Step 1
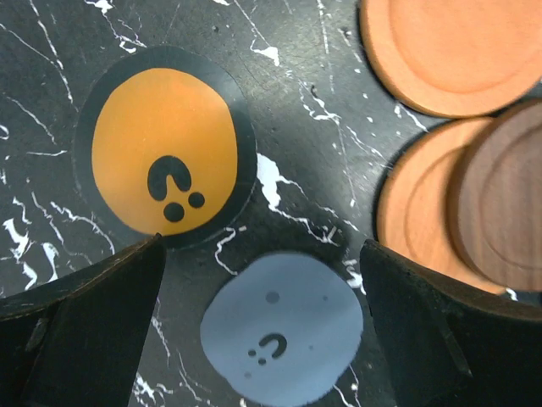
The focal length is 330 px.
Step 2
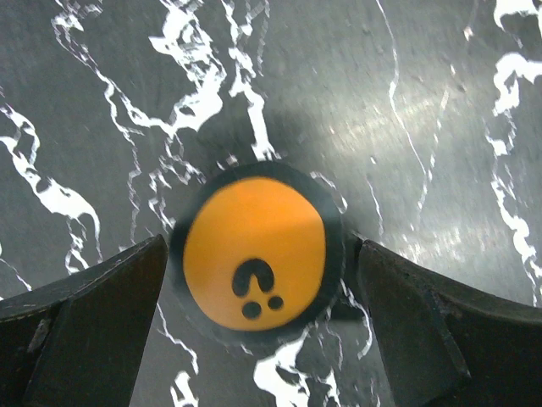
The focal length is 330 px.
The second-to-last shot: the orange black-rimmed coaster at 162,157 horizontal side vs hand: Left.
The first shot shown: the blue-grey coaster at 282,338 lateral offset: Right 1.1 centimetres.
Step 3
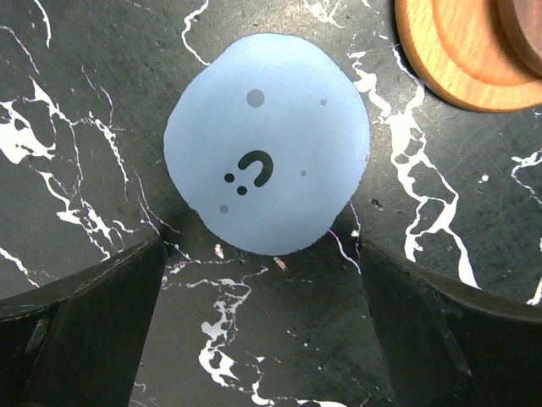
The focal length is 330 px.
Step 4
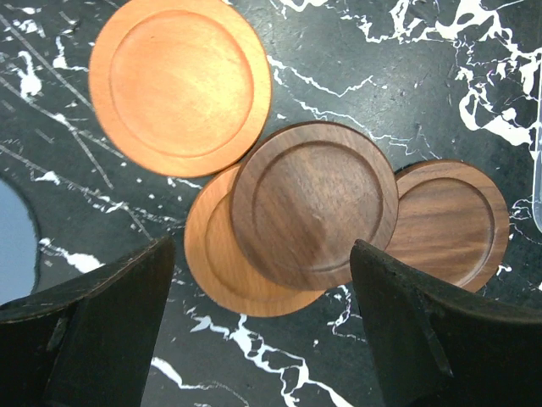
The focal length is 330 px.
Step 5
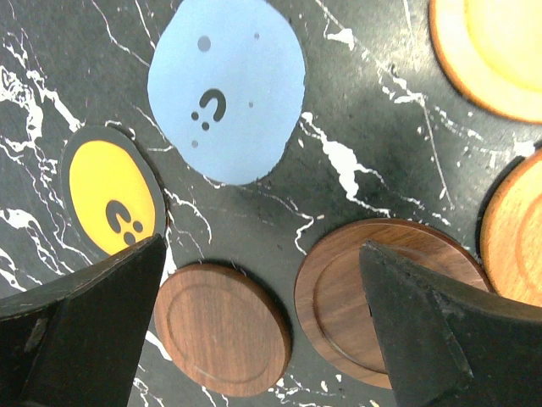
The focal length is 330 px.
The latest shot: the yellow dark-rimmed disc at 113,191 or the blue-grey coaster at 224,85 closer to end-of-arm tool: The blue-grey coaster.
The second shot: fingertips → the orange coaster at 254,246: 0.7 centimetres.
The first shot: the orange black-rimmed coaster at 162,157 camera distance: 14.9 centimetres.
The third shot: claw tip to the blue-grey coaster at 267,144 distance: 4.6 centimetres.
